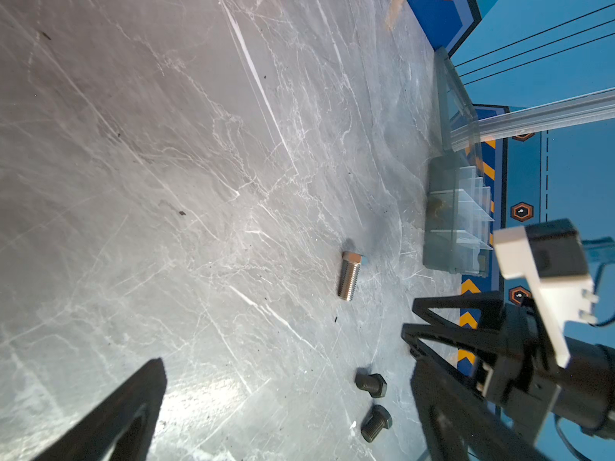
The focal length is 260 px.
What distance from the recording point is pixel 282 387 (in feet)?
0.774

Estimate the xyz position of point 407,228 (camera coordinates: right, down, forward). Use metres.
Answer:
(0.161, -0.003, 0.433)

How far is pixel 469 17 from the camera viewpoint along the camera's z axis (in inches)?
17.53

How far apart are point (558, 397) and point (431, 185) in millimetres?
347

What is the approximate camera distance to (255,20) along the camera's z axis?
0.673 ft

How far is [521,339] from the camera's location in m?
0.214

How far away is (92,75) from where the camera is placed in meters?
0.129

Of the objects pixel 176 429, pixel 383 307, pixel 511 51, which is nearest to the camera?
pixel 176 429

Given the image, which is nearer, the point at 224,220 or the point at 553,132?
the point at 224,220

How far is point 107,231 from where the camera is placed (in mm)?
136

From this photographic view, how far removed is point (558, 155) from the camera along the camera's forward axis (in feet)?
2.172

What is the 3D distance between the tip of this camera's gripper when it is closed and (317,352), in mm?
190

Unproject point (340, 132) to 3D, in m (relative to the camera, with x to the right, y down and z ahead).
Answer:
(0.036, -0.103, 0.293)

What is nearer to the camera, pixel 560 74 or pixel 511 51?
pixel 511 51

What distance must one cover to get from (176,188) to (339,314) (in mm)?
217

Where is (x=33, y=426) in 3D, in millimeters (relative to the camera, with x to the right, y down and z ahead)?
(-132, 88, 117)

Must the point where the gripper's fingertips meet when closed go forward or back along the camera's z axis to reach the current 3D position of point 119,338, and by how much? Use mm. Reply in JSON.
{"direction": "forward", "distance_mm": 47}

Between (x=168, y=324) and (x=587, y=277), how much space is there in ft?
0.904

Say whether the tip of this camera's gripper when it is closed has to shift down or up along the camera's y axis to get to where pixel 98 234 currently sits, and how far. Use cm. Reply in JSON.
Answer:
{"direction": "up", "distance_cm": 4.7}

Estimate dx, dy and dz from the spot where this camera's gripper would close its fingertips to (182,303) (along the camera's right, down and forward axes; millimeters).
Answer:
(-76, -4, 73)

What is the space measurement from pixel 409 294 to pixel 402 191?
0.526 feet

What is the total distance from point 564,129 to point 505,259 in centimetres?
69.9

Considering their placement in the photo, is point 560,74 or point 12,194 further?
point 560,74

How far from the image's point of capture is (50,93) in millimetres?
117

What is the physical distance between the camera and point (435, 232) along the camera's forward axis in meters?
0.477

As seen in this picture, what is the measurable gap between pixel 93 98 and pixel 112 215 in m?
0.059

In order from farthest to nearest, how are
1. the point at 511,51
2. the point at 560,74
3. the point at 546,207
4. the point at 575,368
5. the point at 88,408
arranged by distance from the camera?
the point at 546,207
the point at 560,74
the point at 511,51
the point at 575,368
the point at 88,408
